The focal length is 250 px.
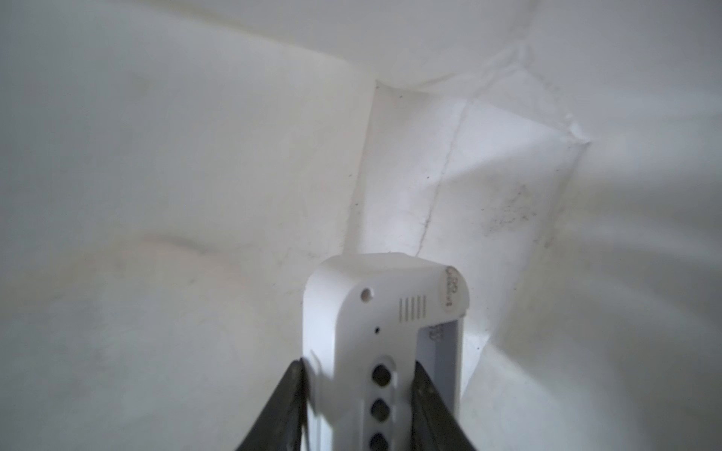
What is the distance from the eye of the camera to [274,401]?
0.211 ft

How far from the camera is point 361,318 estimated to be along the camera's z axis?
0.064 m

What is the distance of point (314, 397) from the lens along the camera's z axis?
0.066 m

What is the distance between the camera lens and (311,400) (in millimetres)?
72

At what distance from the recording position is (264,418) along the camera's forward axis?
2.33 inches

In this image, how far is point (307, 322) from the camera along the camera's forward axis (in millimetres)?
77

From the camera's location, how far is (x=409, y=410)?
70 millimetres
